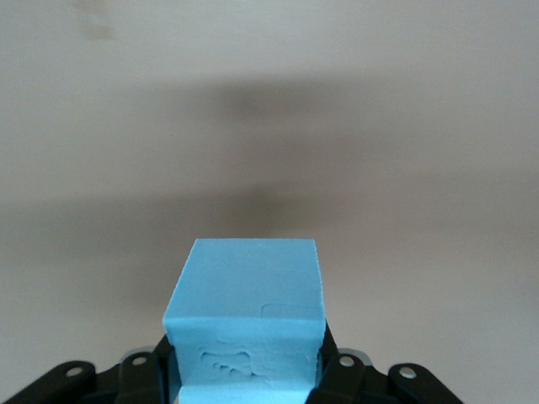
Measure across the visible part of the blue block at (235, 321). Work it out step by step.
Physical size ≈ 5.8 cm
Edges: (163, 321), (325, 321)
Size in the image = 325 - 163 = 162 px
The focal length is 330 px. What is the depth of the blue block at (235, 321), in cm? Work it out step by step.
Distance = focal length * physical size / size in the image = 330 * 5.8 / 162 = 11.8 cm
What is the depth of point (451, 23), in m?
0.251
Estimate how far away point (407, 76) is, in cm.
26.7
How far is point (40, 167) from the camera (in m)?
0.290
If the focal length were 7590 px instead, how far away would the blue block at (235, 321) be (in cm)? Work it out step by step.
Distance = focal length * physical size / size in the image = 7590 * 5.8 / 162 = 271.7 cm
